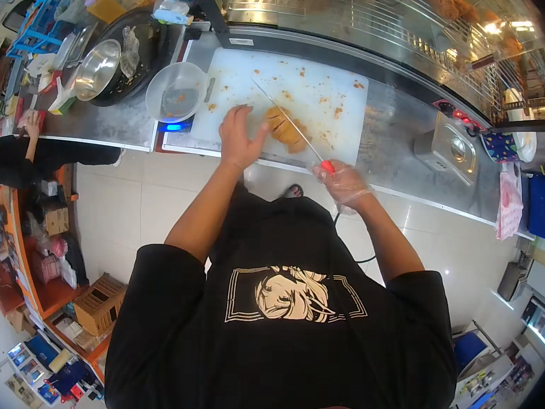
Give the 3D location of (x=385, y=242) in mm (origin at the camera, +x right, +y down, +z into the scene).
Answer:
(224, 75, 384)

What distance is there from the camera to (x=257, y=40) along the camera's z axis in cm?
46.0

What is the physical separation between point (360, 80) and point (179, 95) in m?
0.50

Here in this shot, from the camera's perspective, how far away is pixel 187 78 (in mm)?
493

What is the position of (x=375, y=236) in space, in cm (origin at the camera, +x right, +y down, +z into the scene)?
(20.9, 6.4, 40.0)

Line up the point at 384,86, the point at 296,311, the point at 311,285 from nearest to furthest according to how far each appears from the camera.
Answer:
the point at 296,311 < the point at 311,285 < the point at 384,86

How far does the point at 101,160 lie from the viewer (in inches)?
45.89

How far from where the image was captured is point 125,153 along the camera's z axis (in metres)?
1.34

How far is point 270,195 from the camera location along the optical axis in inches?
55.83

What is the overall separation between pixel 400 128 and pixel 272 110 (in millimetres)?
364

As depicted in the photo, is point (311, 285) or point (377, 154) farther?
point (377, 154)

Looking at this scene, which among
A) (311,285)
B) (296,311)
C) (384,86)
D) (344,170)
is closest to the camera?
(296,311)

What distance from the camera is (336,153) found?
51.8 cm

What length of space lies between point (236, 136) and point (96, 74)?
57.6 centimetres

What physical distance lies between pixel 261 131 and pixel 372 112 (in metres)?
0.32

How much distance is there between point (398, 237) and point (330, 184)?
0.587ft

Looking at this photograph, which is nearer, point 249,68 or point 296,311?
point 296,311

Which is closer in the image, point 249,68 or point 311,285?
point 311,285

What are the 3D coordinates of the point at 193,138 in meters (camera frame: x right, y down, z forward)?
(-0.214, -0.180, 0.544)

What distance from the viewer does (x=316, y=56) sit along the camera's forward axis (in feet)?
1.59

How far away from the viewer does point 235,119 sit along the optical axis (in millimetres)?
440

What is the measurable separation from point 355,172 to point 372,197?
0.06 metres

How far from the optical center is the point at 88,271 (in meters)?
1.58
